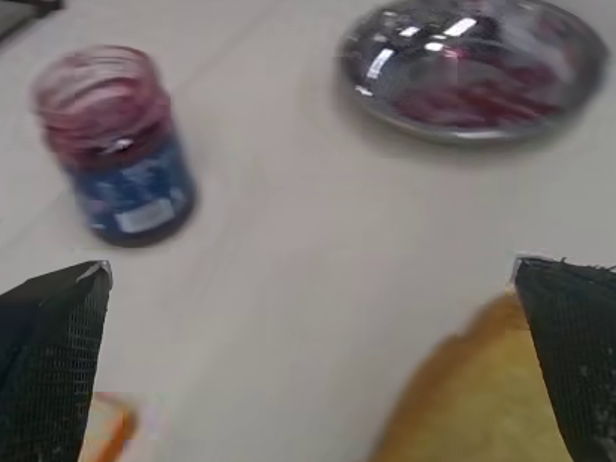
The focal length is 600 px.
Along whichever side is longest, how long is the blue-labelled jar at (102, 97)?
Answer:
I'd say 9.3 centimetres.
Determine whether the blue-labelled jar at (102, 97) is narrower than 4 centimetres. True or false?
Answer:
False
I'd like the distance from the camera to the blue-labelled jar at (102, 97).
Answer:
Somewhere near 24.3 centimetres.
